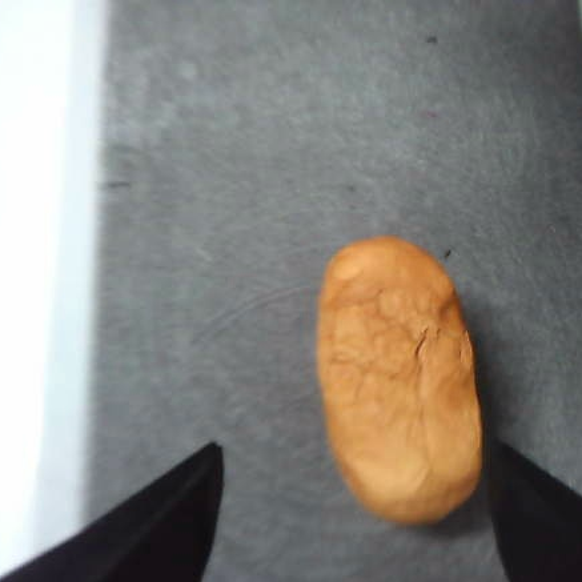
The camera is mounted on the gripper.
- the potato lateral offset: Right by 1.2 centimeters
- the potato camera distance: 18.2 centimeters
